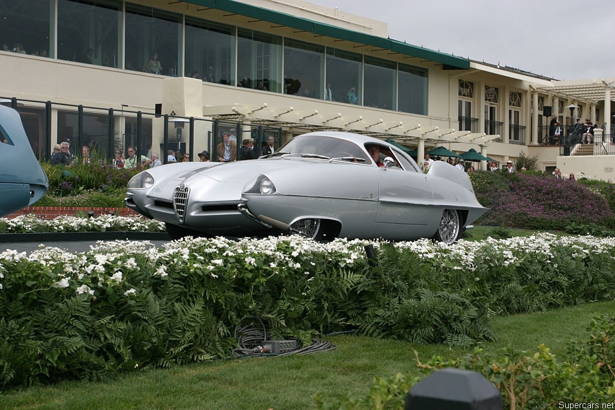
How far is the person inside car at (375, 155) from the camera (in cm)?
1023.4
